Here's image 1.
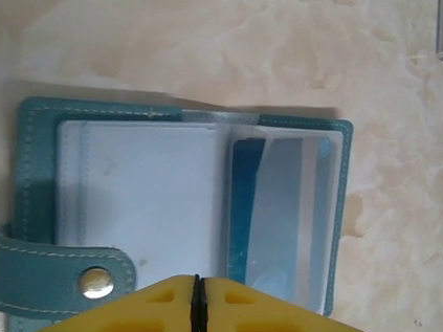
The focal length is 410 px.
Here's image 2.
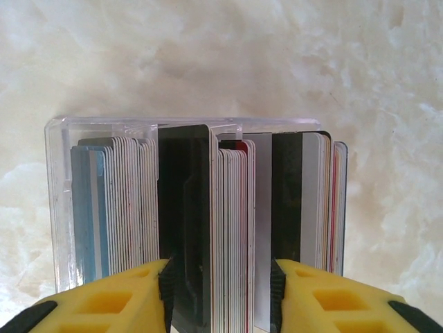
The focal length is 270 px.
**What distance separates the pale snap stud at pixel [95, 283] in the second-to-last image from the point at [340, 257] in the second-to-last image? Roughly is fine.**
The point at [340, 257] in the second-to-last image lies at a distance from the pale snap stud at pixel [95, 283] in the second-to-last image of about 159 millimetres.

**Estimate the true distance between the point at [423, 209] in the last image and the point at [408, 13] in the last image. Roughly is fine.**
The direct distance between the point at [423, 209] in the last image and the point at [408, 13] in the last image works out to 154 millimetres.

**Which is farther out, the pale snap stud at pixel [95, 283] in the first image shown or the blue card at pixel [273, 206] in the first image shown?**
Given the pale snap stud at pixel [95, 283] in the first image shown and the blue card at pixel [273, 206] in the first image shown, the farther one from the lens is the blue card.

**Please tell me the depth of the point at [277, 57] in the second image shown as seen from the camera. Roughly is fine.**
The point at [277, 57] in the second image shown is at a depth of 172 millimetres.

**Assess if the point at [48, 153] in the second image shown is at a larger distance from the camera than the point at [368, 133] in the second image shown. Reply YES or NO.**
NO

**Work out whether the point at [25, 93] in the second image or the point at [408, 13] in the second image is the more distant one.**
Looking at the point at [25, 93] in the second image and the point at [408, 13] in the second image, the one further back is the point at [408, 13] in the second image.

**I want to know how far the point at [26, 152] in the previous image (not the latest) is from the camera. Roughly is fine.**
The z-distance from the camera to the point at [26, 152] in the previous image (not the latest) is 124 millimetres.

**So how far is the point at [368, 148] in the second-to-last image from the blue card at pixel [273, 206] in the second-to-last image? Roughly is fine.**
The segment joining the point at [368, 148] in the second-to-last image and the blue card at pixel [273, 206] in the second-to-last image has a length of 88 millimetres.

